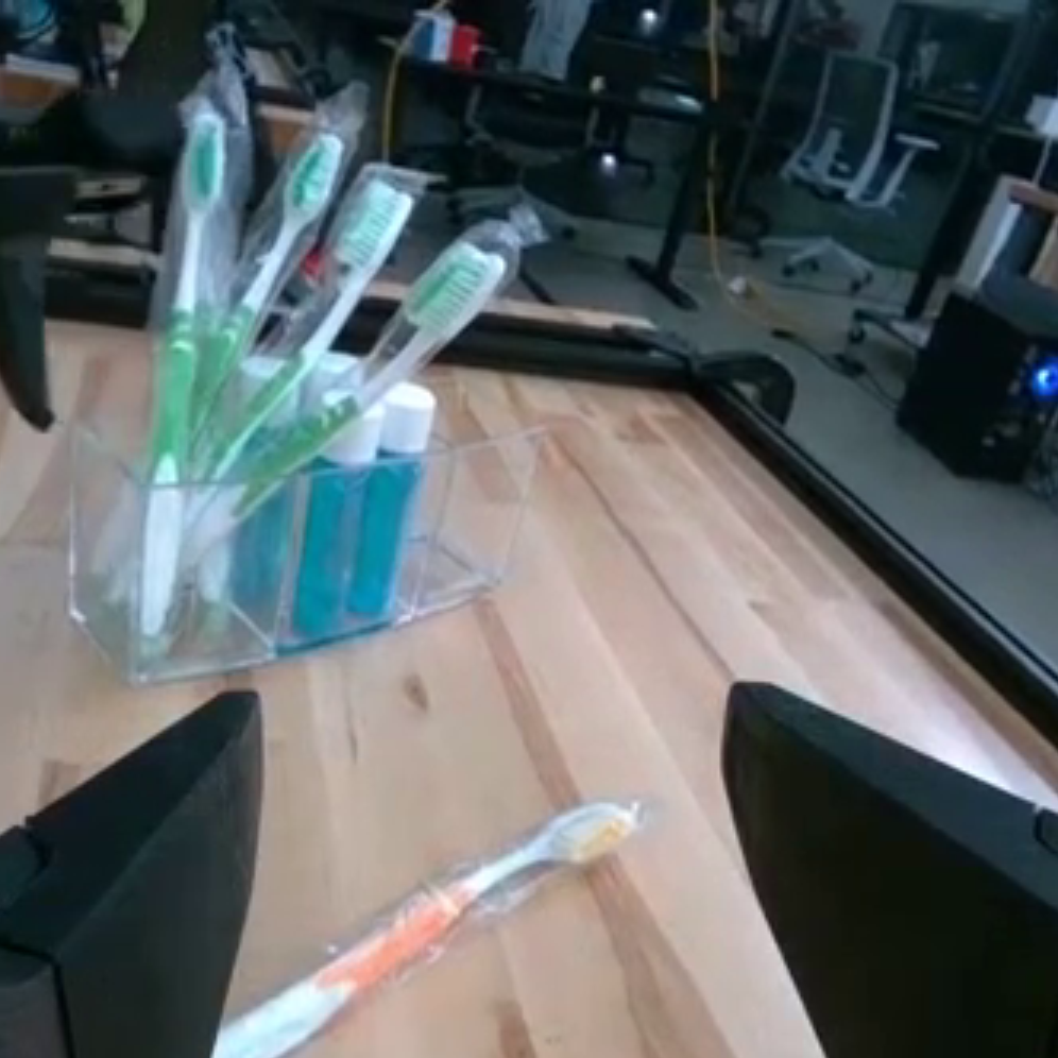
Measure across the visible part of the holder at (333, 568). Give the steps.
Real span: about 19.5 cm
Opposite edges: (72, 552), (508, 561)
Span in pixels = sqrt((508 - 72)^2 + (561 - 552)^2) = 436 px
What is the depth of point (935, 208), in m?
4.92
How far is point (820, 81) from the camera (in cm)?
489.9
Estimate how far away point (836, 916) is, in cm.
8.9
